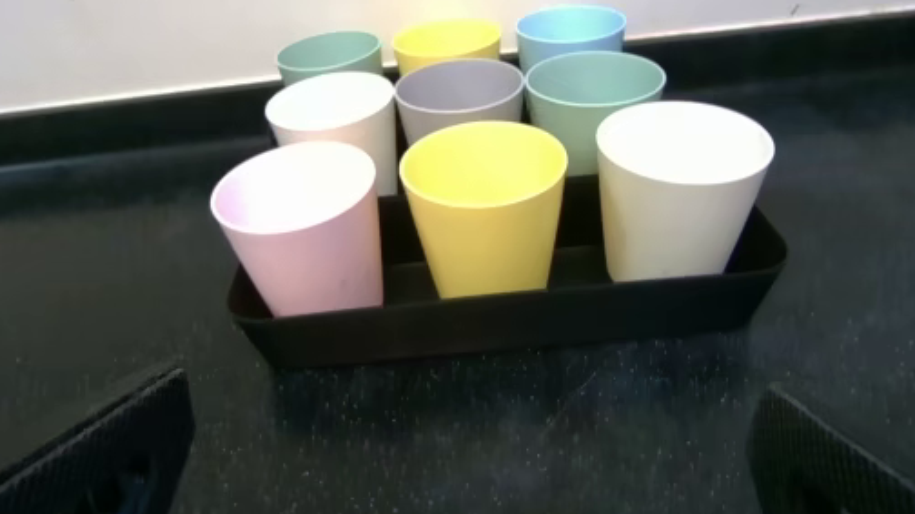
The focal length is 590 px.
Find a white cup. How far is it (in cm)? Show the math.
Position in the image: (683, 149)
Opposite edges: (682, 102), (694, 274)
Span in pixels = √((694 − 682)² + (274 − 102)²) = 172 px
Actual span ≈ 8.4 cm
Distance = focal length × actual span ÷ span in pixels = 590 × 8.4 ÷ 172 = 28.8 cm
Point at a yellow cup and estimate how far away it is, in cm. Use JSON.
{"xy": [482, 168], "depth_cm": 29.9}
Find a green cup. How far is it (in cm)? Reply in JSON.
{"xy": [583, 84], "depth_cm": 37.2}
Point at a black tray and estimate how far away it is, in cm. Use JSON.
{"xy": [590, 309], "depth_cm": 26.9}
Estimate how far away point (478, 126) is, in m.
0.292
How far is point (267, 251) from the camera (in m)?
0.247
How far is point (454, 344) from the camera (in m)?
0.282
